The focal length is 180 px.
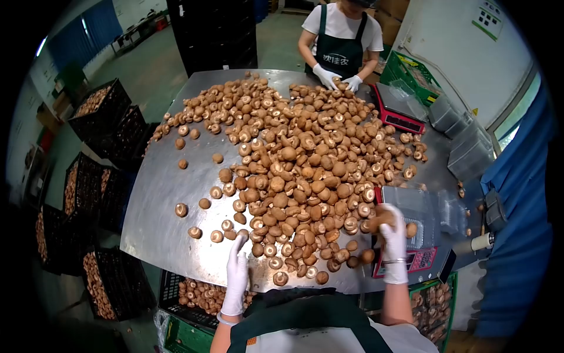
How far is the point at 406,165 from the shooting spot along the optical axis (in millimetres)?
770

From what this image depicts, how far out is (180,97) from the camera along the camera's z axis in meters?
0.906

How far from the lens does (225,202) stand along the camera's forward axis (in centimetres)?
61.2

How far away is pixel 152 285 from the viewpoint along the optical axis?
3.660 feet

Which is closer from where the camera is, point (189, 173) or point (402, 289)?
point (402, 289)

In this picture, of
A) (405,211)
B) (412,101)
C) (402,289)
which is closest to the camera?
(402,289)

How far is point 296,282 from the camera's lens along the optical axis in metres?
0.509

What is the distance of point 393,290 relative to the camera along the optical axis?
310 mm

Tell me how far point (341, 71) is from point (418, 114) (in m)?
0.491

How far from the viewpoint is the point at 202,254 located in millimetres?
535

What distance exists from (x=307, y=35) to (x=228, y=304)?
122.0cm

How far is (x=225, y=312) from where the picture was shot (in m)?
0.323

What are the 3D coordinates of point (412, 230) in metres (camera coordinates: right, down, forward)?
(0.402, 0.154, 0.440)

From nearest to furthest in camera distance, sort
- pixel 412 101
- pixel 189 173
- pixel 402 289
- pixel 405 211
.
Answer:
pixel 402 289 < pixel 405 211 < pixel 189 173 < pixel 412 101

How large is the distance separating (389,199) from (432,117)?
3.064 feet

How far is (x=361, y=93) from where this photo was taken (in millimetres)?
970

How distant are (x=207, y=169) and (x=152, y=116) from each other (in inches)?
84.27

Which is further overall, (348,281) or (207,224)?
(207,224)

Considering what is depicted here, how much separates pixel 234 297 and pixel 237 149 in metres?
0.547

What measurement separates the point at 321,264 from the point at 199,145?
0.671 m

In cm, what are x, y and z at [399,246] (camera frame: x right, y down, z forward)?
(26.2, 14.8, 32.6)

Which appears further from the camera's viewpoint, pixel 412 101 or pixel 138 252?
pixel 412 101

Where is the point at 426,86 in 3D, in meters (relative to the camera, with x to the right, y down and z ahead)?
(1.297, -0.856, 1.081)
